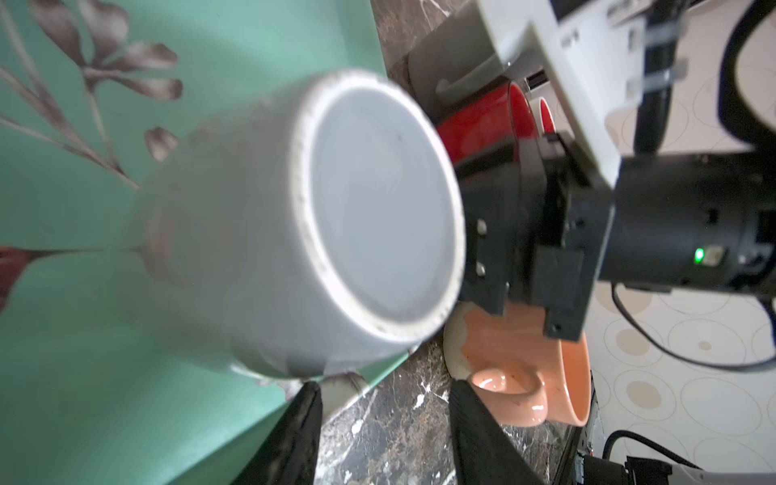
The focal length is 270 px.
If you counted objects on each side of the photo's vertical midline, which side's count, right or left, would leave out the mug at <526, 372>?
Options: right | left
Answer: left
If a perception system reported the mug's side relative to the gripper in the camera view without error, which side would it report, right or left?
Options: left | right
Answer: right
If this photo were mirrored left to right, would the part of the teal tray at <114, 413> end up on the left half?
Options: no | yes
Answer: no
